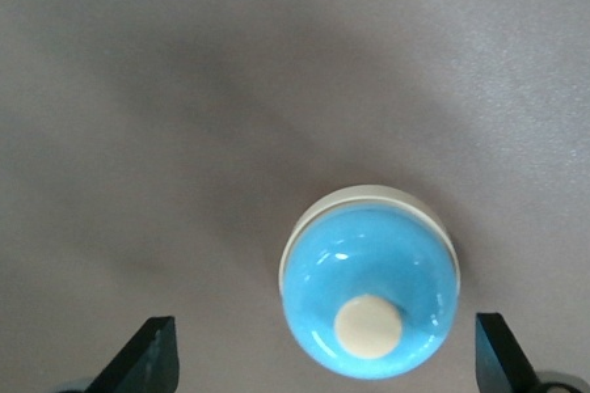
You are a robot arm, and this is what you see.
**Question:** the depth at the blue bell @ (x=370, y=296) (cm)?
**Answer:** About 14.7 cm.

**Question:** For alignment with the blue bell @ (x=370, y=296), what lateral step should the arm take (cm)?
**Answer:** 1.4 cm right.

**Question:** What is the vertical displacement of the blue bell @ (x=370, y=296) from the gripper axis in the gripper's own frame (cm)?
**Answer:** 1.6 cm up.

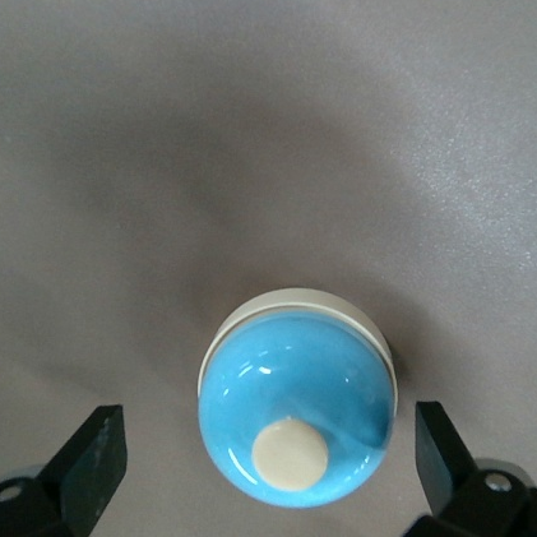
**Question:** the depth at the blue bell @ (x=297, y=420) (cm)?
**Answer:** About 12.6 cm.

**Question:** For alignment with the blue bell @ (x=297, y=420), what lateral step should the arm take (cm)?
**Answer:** 0.9 cm right.

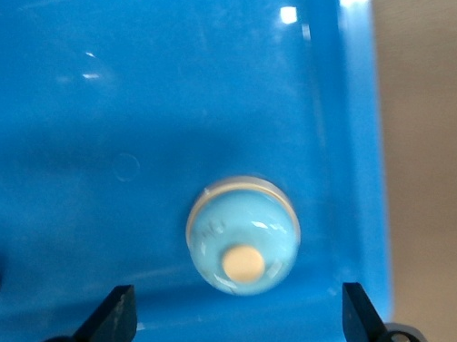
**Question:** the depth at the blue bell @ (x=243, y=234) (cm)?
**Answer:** About 17.9 cm.

